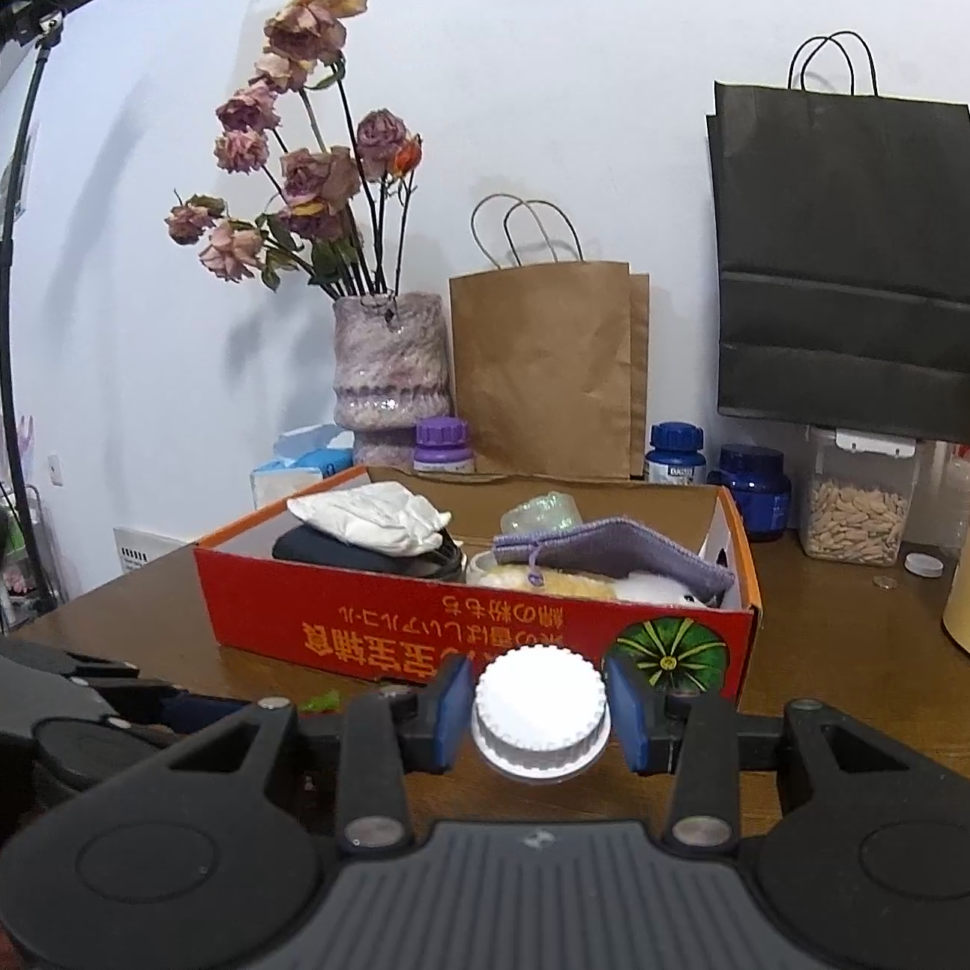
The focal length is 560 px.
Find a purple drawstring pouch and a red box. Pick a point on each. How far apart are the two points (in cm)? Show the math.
Purple drawstring pouch: pixel (615, 545), depth: about 31.1 cm
Red box: pixel (349, 623), depth: about 28.3 cm
Difference in the image plane: about 15.0 cm
Depth difference = 31.1 - 28.3 = 2.8 cm
Total distance = sqrt(difference in the image plane^2 + depth difference^2) = sqrt(15.0^2 + 2.8^2) = 15.3 cm
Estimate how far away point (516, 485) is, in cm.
47.7
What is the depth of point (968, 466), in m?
0.469
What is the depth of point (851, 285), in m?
0.384
